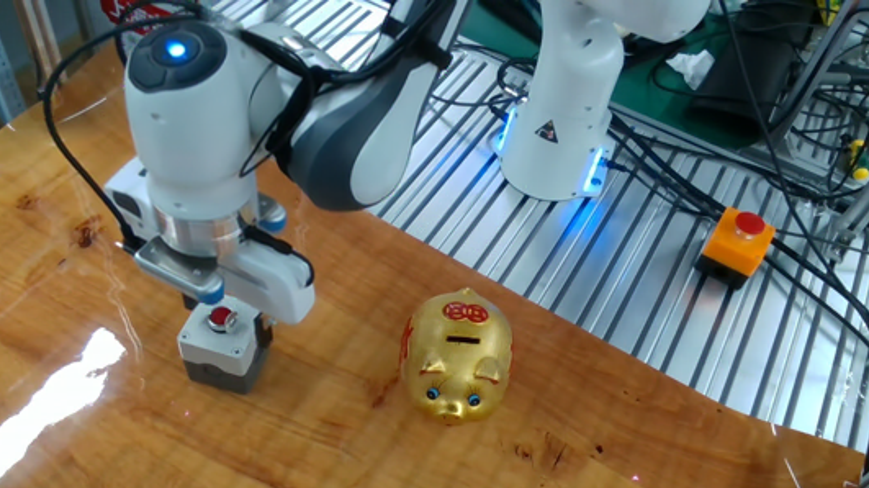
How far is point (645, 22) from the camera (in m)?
0.851
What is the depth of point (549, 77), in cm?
99.0
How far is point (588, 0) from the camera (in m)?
0.892
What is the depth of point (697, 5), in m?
0.833
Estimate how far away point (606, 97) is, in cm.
100.6
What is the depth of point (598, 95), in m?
0.991
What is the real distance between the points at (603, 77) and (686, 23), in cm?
14.1
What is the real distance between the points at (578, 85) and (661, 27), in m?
0.150
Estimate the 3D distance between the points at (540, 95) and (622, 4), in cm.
19.2
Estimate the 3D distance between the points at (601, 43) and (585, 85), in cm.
5.6
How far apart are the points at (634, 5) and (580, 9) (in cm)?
10.4
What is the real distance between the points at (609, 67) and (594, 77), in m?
0.023
